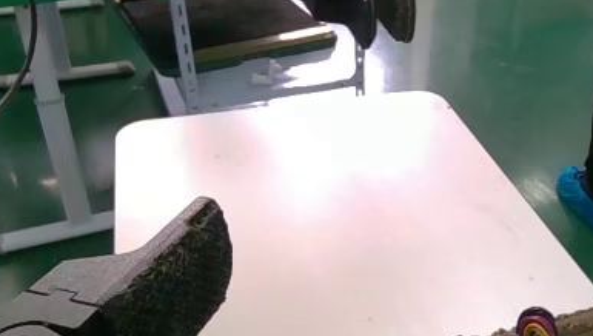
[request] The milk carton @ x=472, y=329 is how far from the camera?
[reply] I don't see a milk carton.
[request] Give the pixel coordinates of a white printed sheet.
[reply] I can't tell, because I don't see any white printed sheet.
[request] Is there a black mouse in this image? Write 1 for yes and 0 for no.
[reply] 0
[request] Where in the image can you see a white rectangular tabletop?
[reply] x=333, y=219
